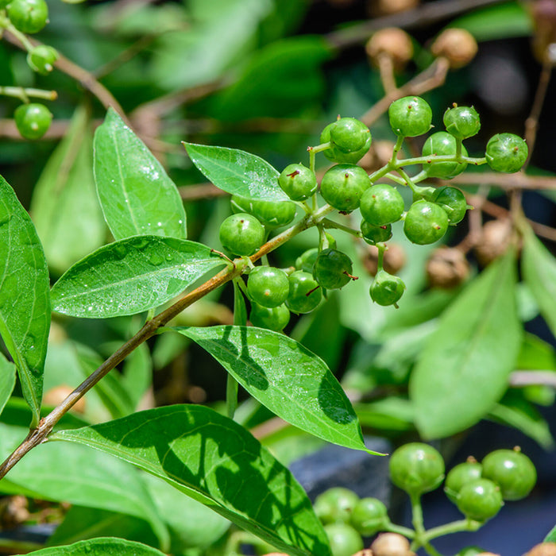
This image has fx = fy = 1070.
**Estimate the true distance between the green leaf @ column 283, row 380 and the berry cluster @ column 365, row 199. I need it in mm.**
About 24 mm.

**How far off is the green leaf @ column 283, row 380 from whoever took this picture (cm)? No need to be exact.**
13 cm or so.

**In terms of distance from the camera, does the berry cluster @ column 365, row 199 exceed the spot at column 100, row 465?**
no

